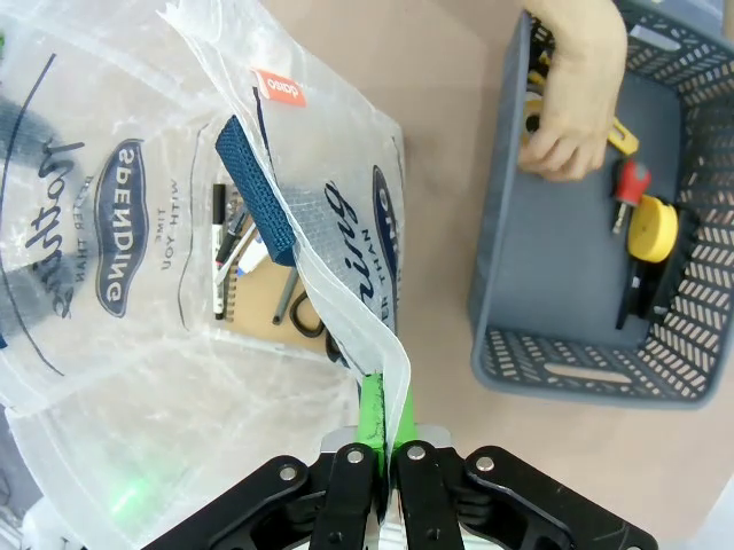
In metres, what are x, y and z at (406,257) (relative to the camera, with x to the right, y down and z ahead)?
(0.032, -0.025, 0.391)

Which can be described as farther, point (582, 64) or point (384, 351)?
point (582, 64)

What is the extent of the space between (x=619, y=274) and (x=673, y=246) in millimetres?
68

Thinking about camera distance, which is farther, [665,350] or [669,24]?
[665,350]

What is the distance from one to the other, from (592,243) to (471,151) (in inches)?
5.58

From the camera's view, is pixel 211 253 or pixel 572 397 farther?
pixel 211 253

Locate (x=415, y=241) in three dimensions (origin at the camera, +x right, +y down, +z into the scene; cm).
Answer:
(4.0, -3.9, 38.7)

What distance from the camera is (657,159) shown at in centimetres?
31.9

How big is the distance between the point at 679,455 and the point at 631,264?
26.1 centimetres

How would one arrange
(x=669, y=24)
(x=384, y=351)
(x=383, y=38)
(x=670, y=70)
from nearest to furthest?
(x=384, y=351)
(x=669, y=24)
(x=670, y=70)
(x=383, y=38)

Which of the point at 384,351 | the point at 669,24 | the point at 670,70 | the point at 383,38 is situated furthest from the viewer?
the point at 383,38

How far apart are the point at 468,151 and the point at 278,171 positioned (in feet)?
0.957

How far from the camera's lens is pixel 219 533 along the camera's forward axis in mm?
72

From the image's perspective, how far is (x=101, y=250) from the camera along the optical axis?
255 mm

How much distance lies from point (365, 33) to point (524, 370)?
13.64 inches

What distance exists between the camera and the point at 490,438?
40.2cm

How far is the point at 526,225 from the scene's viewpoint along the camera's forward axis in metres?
0.355

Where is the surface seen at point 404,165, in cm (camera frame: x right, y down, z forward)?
(2.9, -10.9, 37.6)

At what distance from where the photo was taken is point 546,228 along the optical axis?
35.3 centimetres

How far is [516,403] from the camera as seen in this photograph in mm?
394

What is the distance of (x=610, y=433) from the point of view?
38.3 centimetres

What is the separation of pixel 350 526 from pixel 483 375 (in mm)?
208

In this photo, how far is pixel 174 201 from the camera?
32.4 centimetres
